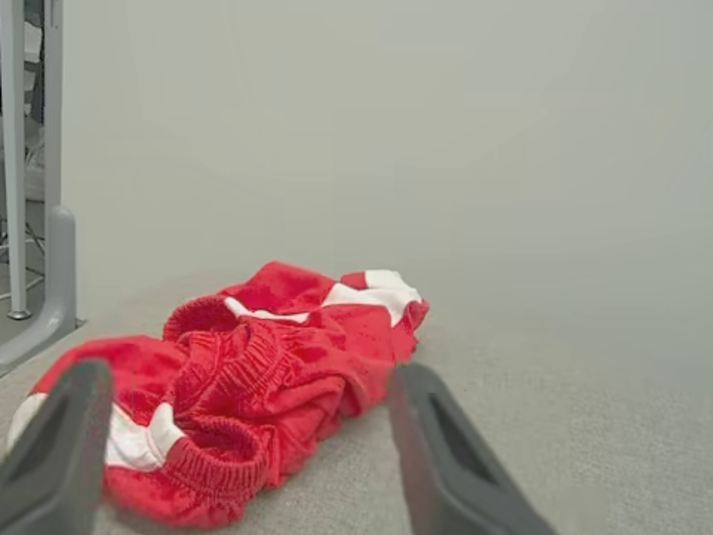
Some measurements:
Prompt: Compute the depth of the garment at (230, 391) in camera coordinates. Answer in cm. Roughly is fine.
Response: 31 centimeters

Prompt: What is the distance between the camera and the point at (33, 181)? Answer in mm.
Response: 1205 millimeters

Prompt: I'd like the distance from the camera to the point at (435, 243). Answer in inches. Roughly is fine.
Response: 33 inches

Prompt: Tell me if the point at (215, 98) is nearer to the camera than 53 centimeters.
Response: No

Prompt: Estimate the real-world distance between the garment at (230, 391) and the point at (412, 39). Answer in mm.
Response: 565 millimeters

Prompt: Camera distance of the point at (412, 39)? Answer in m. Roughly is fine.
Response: 0.78 meters

